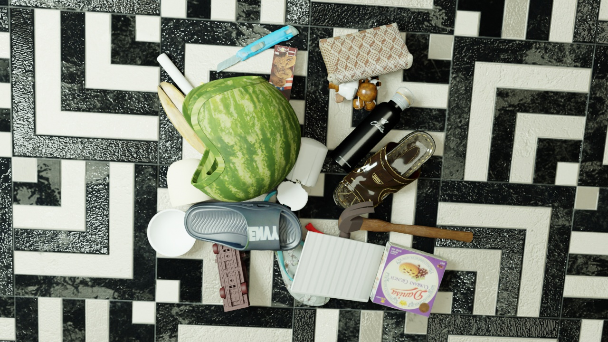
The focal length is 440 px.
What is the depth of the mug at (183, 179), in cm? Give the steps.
Edges: (180, 159), (191, 204)
Actual size ~ 10.2 cm
Apparent size = sqrt((191 - 180)**2 + (204 - 159)**2) = 46 px
Depth = focal length * actual size / apparent size = 440 * 10.2 / 46 = 97.6 cm
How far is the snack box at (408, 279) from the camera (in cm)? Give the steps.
Edges: (378, 271), (438, 289)
Actual size ~ 15.1 cm
Apparent size = sqrt((438 - 378)**2 + (289 - 271)**2) = 63 px
Depth = focal length * actual size / apparent size = 440 * 15.1 / 63 = 105.5 cm
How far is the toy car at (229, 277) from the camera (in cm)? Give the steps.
Edges: (225, 246), (234, 310)
Actual size ~ 15.1 cm
Apparent size = sqrt((234 - 225)**2 + (310 - 246)**2) = 65 px
Depth = focal length * actual size / apparent size = 440 * 15.1 / 65 = 102.2 cm
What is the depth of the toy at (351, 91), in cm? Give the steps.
Edges: (329, 88), (381, 82)
Actual size ~ 11.8 cm
Apparent size = sqrt((381 - 329)**2 + (88 - 82)**2) = 52 px
Depth = focal length * actual size / apparent size = 440 * 11.8 / 52 = 99.8 cm
